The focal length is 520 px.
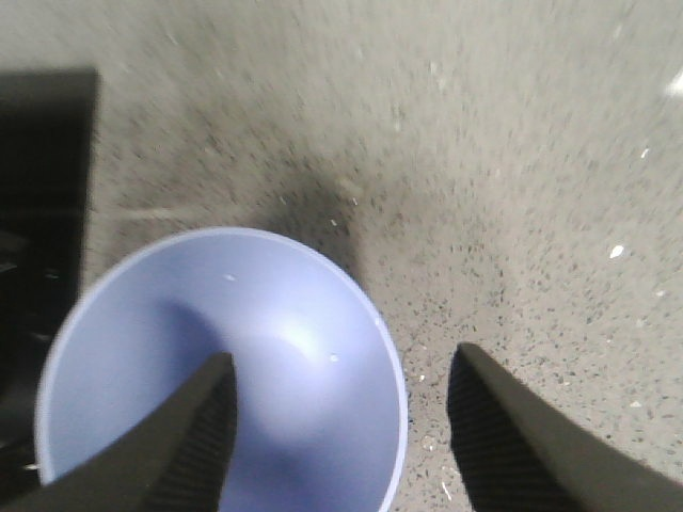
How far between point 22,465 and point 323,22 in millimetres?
299

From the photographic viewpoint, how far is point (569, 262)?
27.8cm

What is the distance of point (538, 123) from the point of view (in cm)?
29.6

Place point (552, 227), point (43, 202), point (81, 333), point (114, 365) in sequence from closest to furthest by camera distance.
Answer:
1. point (81, 333)
2. point (114, 365)
3. point (552, 227)
4. point (43, 202)

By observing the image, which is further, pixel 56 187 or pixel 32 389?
pixel 56 187

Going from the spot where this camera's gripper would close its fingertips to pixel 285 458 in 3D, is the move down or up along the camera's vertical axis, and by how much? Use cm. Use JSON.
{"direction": "down", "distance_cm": 7.1}

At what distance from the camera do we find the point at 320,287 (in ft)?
0.762

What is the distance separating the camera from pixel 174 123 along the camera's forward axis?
1.029 ft

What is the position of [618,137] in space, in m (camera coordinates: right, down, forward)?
(0.151, -0.060, 0.291)

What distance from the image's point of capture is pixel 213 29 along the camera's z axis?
0.326m

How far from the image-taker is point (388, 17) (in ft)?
1.044

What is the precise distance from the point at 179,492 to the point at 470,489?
0.057 metres

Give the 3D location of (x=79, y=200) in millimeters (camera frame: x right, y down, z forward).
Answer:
(-154, -26, 304)

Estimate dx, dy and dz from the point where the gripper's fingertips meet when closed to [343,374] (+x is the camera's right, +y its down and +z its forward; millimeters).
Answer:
(-2, 32, 138)

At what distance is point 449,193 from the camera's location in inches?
11.45

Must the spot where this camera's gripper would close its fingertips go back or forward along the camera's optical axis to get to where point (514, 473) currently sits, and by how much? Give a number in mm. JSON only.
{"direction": "back", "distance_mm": 37}

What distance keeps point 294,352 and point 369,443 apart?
0.231 feet

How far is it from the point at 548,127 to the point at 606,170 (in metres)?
0.039

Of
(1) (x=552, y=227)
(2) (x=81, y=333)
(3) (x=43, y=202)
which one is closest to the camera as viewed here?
(2) (x=81, y=333)

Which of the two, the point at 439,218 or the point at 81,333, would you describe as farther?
the point at 439,218

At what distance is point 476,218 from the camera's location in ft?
0.939

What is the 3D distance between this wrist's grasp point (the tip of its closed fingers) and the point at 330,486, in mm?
131

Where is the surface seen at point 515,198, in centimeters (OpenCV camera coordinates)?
(9.3, -2.5, 28.7)

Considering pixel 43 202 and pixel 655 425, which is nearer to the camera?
pixel 655 425

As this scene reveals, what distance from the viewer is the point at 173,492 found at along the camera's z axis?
0.075 meters

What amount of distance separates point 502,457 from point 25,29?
1.258 ft

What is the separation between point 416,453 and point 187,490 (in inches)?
7.98
